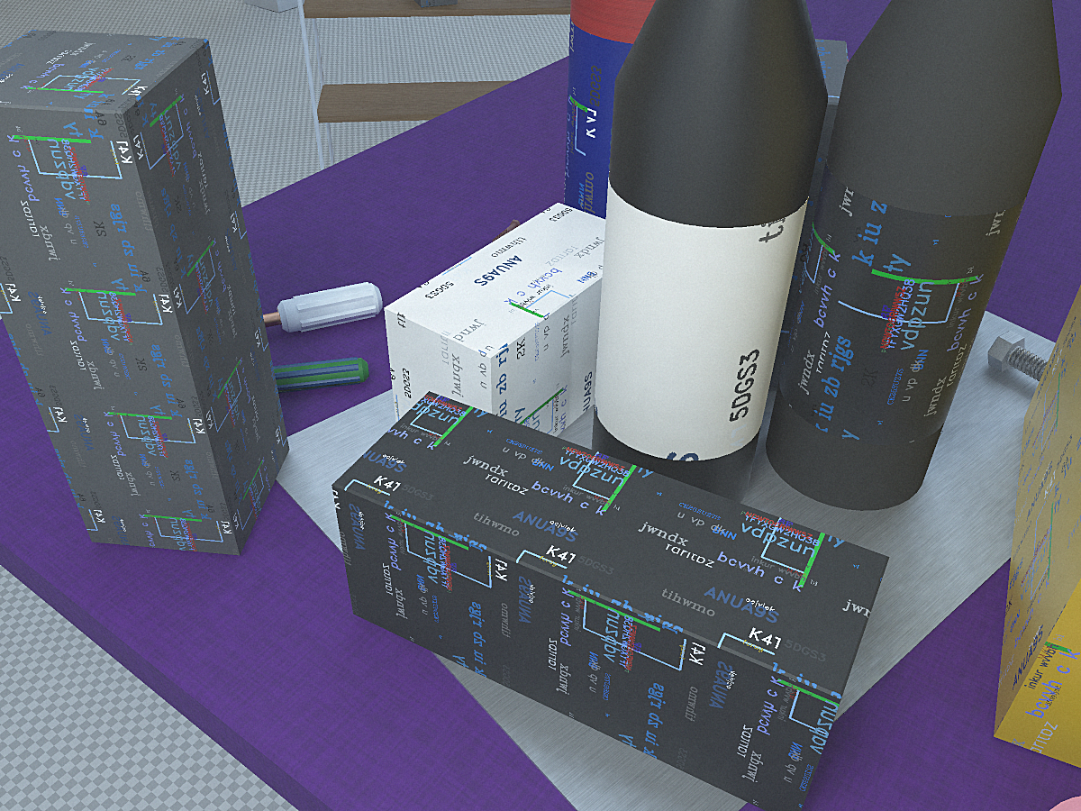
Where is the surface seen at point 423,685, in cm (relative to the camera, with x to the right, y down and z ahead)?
(-4.5, 10.7, 36.5)

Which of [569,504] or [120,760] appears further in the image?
[120,760]

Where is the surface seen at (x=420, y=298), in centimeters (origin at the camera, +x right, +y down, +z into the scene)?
(-5.4, -4.8, 43.2)

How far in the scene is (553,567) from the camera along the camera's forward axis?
0.314 metres

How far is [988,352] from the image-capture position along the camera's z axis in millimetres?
523

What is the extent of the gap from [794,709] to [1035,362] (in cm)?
31.2

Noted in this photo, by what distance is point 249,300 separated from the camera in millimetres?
402

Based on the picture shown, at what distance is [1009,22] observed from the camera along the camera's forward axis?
31.6cm

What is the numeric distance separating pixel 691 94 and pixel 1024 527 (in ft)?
0.782

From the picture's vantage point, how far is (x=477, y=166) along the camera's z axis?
72.5 centimetres

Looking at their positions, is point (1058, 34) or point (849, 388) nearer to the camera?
point (849, 388)

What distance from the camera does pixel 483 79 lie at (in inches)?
109.80

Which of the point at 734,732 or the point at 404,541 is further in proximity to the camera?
the point at 404,541

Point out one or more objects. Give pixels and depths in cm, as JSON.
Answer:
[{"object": "box", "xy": [610, 594], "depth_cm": 30.5}]

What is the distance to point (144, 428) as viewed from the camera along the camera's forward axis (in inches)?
14.62

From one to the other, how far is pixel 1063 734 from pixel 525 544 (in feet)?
0.657

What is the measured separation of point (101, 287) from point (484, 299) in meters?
0.162

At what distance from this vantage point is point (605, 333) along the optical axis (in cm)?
39.7
